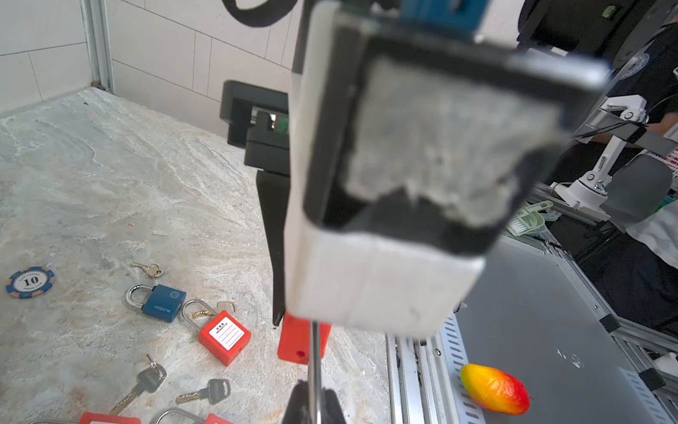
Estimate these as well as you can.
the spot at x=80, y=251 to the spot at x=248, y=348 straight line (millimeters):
246
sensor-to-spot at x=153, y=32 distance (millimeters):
627
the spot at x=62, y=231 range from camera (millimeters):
339
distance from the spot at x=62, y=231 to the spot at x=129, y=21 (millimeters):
512
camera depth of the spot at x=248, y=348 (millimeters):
324
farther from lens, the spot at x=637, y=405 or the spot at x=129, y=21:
spot at x=129, y=21
